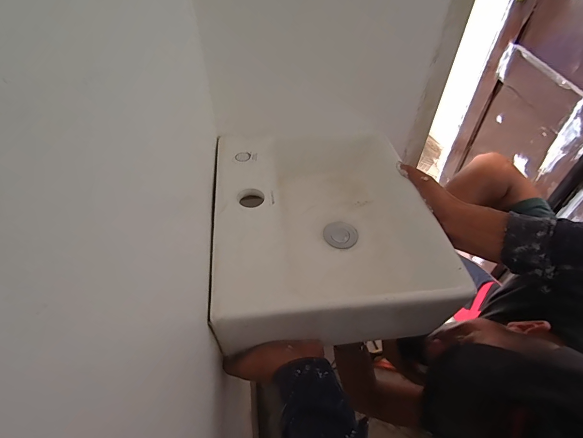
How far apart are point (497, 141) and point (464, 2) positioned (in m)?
0.981

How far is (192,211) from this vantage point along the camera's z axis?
0.481 meters

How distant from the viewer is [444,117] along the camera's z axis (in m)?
1.721

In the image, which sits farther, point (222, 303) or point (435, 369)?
point (435, 369)

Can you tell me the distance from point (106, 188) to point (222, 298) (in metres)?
0.229

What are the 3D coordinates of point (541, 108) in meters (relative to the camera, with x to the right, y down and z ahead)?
(0.787, -0.349, 1.042)

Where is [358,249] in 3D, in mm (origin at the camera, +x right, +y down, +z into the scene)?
(101, 46, 498)

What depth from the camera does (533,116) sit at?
3.545 feet

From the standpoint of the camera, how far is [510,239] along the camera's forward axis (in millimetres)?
390

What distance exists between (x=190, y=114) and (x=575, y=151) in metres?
1.049

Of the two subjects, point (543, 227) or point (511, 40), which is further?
point (511, 40)

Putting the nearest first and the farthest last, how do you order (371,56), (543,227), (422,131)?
(543,227) < (371,56) < (422,131)

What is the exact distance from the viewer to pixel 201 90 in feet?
1.568

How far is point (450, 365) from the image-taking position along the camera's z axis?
488 mm

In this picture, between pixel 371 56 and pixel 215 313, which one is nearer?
pixel 215 313

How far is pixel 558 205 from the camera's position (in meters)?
1.042

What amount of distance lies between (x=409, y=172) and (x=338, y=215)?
132mm

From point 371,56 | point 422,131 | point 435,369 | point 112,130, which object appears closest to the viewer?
point 112,130

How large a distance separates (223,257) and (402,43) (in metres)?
0.446

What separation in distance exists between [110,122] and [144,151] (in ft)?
0.175

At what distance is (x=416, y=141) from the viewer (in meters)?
0.642

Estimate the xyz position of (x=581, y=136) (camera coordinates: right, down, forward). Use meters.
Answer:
(0.800, -0.227, 0.910)

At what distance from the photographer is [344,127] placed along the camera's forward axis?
2.203ft
